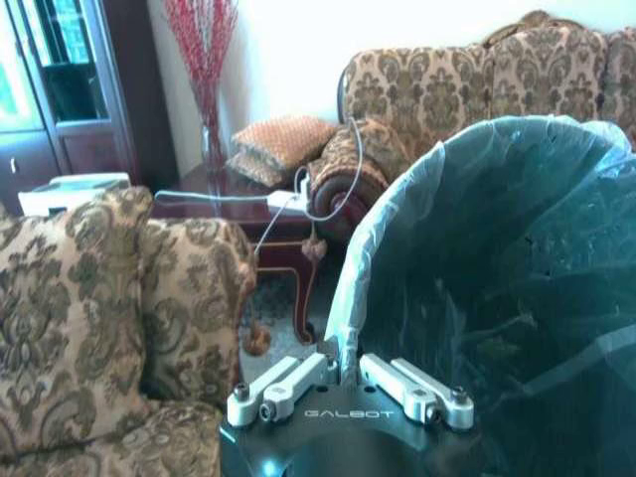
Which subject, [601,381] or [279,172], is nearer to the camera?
[601,381]

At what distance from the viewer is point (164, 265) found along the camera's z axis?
0.77 metres

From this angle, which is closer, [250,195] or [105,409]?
[105,409]

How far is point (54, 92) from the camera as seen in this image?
1713 millimetres

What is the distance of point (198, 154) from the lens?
2.12 meters

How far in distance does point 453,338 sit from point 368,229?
0.14 m

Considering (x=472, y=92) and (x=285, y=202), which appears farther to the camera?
(x=472, y=92)

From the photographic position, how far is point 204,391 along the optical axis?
0.75 m

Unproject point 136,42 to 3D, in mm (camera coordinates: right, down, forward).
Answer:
(-1051, -840, 1787)

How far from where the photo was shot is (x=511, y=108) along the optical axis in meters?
1.61

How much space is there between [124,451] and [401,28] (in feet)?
6.26

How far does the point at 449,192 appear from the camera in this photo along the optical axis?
25.0 cm

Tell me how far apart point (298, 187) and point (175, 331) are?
0.79 m

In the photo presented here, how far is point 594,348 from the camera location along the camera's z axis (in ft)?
0.84

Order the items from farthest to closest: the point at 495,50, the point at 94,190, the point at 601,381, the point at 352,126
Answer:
the point at 495,50 → the point at 94,190 → the point at 352,126 → the point at 601,381

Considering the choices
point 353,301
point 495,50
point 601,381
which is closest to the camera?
point 353,301

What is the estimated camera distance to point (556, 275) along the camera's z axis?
272mm

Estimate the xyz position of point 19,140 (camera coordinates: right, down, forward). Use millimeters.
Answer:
(-1675, -419, 1752)

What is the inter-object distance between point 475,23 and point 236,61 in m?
1.40

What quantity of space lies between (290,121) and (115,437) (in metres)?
1.34

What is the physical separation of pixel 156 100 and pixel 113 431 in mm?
1709

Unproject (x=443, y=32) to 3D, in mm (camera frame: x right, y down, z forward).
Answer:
(674, -892, 1818)

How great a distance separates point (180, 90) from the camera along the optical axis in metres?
2.03
